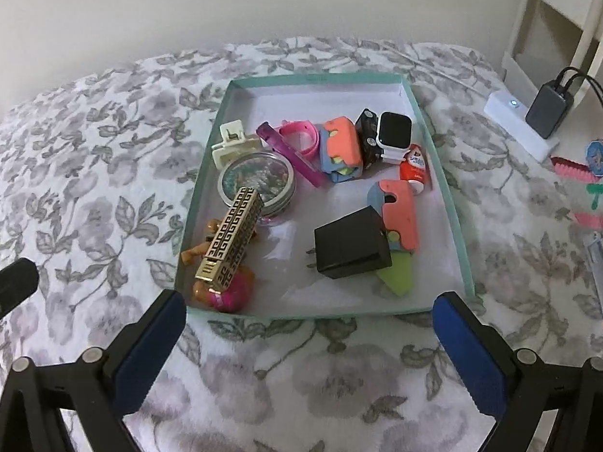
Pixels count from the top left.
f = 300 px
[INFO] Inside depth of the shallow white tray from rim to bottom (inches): 0.9
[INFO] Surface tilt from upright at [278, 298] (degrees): 89
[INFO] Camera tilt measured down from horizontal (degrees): 60
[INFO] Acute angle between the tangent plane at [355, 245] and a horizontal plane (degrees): 33
